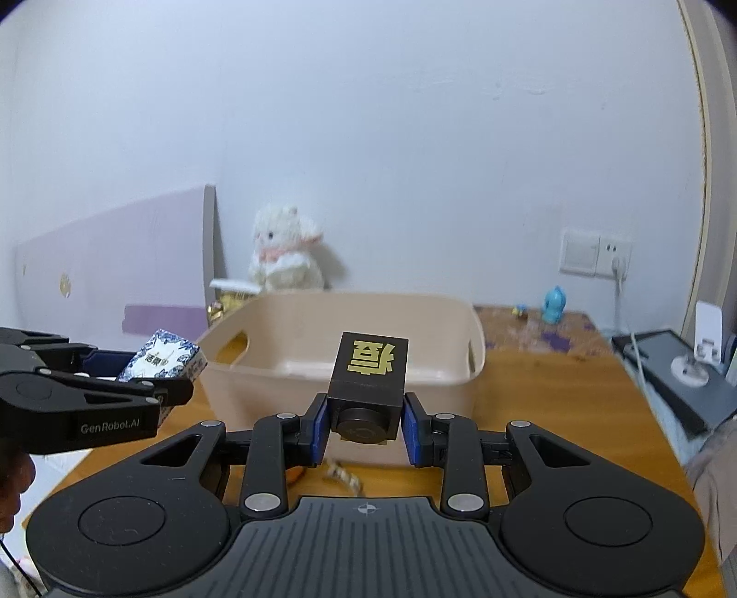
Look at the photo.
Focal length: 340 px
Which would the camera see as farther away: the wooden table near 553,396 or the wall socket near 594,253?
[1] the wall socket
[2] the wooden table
1
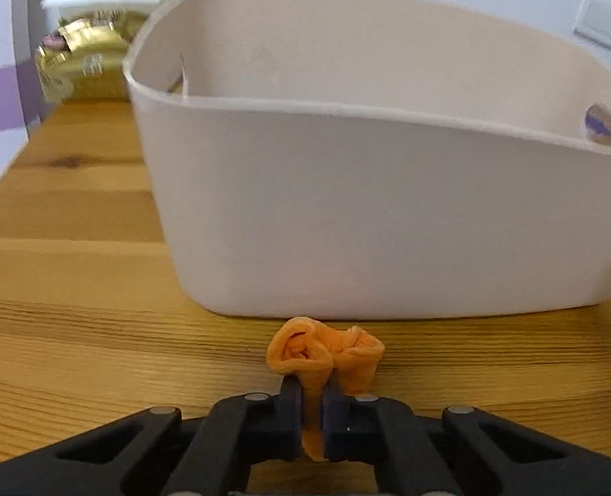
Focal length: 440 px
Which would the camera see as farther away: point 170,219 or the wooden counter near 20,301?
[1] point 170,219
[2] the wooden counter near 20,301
2
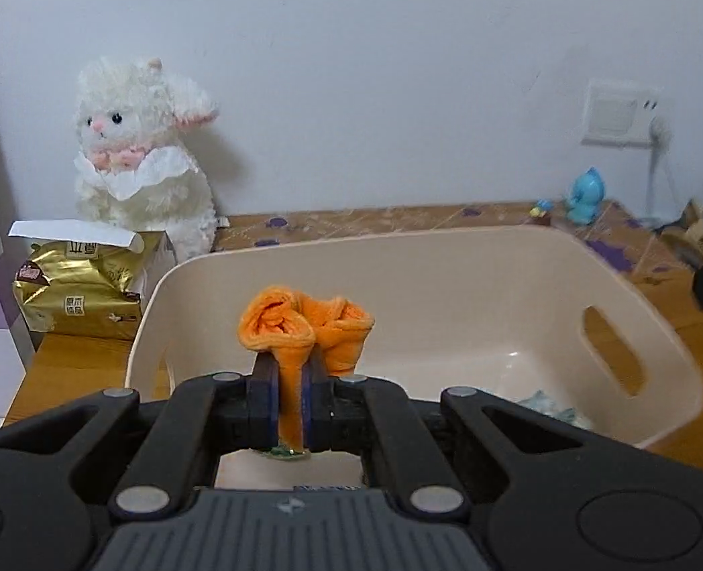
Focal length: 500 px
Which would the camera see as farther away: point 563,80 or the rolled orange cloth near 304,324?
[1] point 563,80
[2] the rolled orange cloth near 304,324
1
